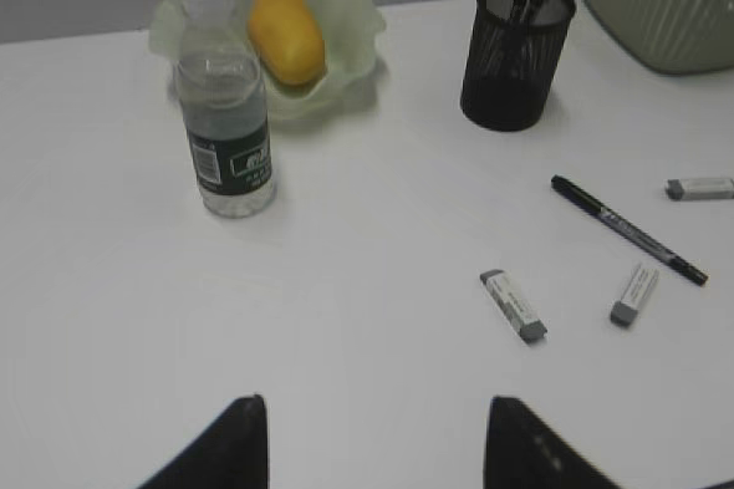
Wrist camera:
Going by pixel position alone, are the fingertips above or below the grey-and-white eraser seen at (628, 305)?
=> below
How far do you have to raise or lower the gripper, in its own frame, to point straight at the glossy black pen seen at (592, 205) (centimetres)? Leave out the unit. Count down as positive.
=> 4.9
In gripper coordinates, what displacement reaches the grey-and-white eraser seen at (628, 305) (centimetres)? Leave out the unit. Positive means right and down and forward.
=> [18.0, 9.7, 29.0]
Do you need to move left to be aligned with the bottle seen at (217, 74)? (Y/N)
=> Y
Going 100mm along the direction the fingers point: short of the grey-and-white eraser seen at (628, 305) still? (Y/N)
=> Y
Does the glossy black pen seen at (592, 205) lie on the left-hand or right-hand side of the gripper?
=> right
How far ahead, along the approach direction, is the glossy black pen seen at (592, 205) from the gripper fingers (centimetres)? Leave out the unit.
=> 37.8
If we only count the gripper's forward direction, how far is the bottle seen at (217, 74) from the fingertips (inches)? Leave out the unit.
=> 12.1
